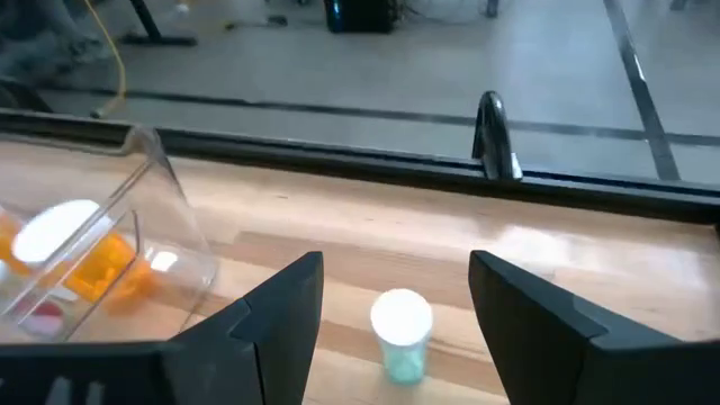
Query: Please determine how far apart the surface at (578, 272) and the pale teal bottle at pixel (401, 333) are. Use centimetres.
Result: Around 15.6cm.
Query: Estimate depth: the pale teal bottle at pixel (401, 333). Use centimetres.
Result: Around 16.0cm.
Query: Out of the surface at (286, 141) and the surface at (160, 371), which is closer in?
Result: The surface at (160, 371).
Query: What's the range from the camera to the surface at (542, 78)? Use centimetres.
Result: Around 203.0cm.
Query: Is the surface at (35, 97) in excess of 100cm from the lens?
Result: No.
